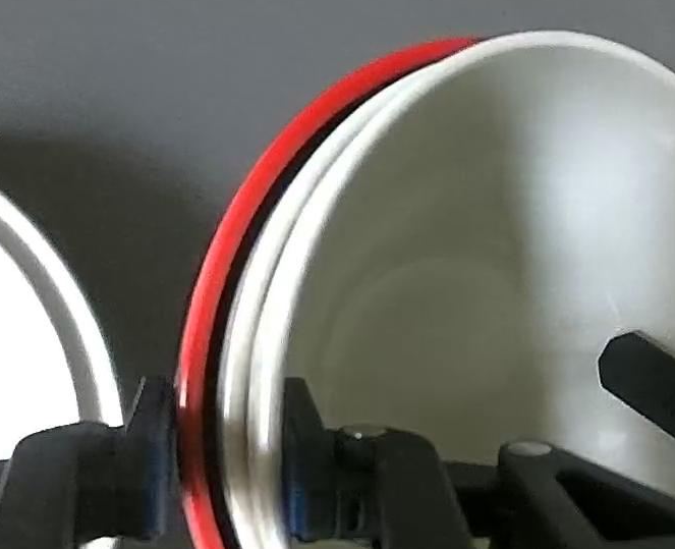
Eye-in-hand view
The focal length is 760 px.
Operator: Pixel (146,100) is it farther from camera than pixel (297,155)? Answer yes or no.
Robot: Yes
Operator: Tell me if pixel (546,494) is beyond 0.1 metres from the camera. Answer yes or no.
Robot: No
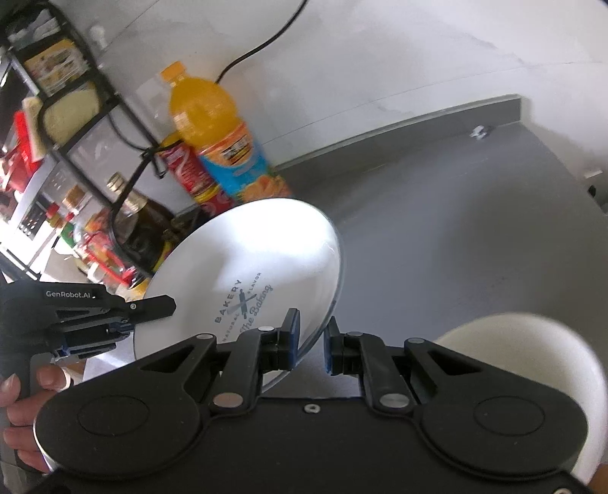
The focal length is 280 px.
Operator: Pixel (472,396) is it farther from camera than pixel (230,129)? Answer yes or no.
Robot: No
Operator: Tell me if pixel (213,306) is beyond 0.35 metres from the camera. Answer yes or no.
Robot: No
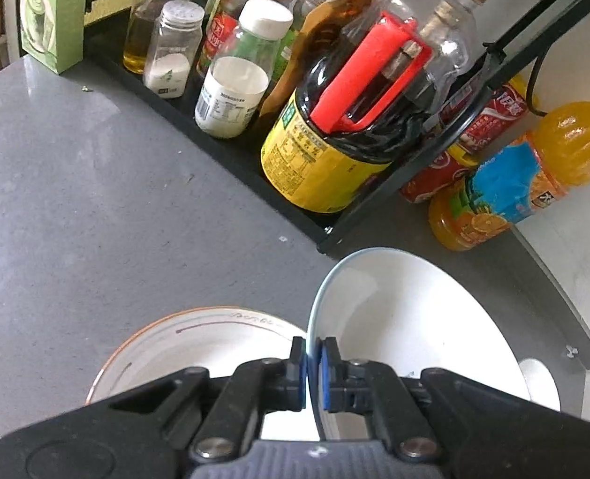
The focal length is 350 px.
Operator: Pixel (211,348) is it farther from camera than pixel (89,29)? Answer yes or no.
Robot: No
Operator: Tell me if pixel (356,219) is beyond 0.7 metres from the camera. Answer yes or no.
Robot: No
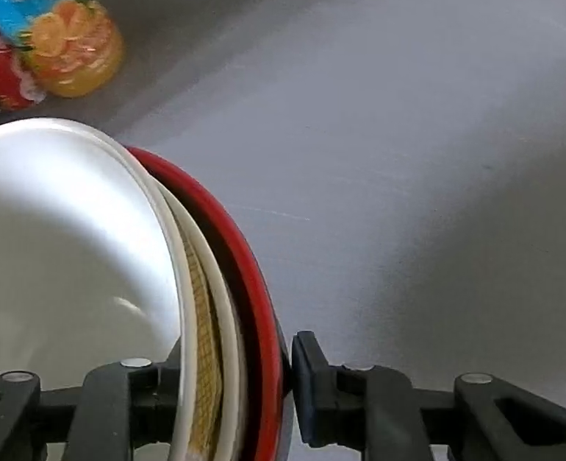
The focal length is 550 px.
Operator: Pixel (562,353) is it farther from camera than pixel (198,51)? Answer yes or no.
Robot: No
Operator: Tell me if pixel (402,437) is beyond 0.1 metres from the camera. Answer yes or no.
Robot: No
